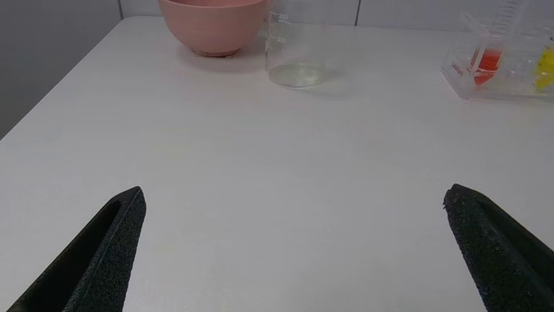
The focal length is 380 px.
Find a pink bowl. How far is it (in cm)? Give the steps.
Pixel: (215, 25)
Edge pixels: (169, 28), (259, 28)
Apparent size = 259 − 169 = 90 px
Actual size ≈ 11.8 cm
Distance from the camera = focal length × actual size / apparent size = 380 × 11.8 / 90 = 49.8 cm
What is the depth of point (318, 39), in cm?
43.6
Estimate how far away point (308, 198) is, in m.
0.319
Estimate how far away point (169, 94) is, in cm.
43.8
